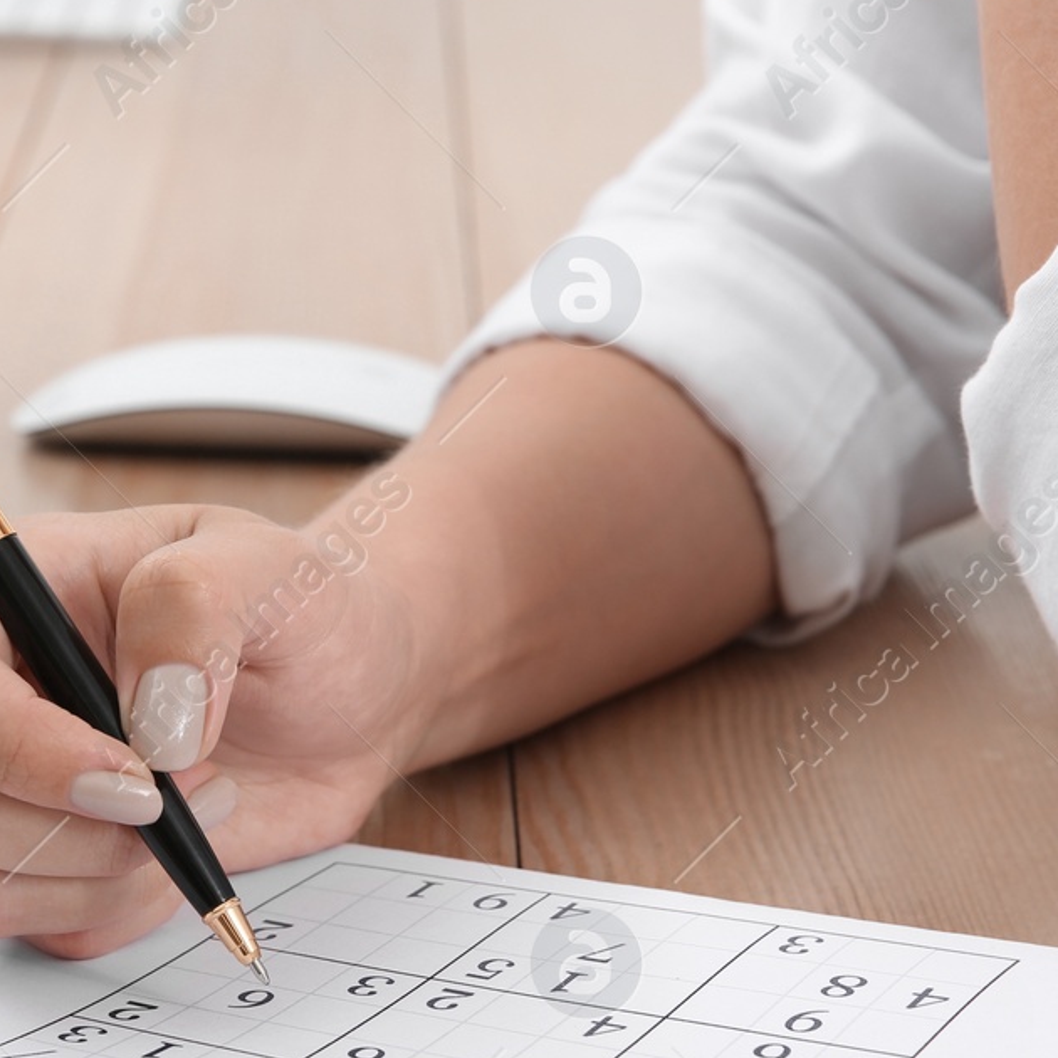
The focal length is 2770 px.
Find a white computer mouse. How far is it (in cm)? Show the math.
Position in the image: (237, 397)
Endpoints: (10, 413), (435, 392)
Apparent span = sqrt((435 - 10)^2 + (413 - 392)^2) = 426 px
Physical span ≈ 8.8 cm
Distance from the camera = focal length * physical span / apparent span = 2770 * 8.8 / 426 = 57.2 cm
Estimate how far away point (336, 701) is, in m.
0.438
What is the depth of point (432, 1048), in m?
0.391
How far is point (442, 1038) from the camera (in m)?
0.393
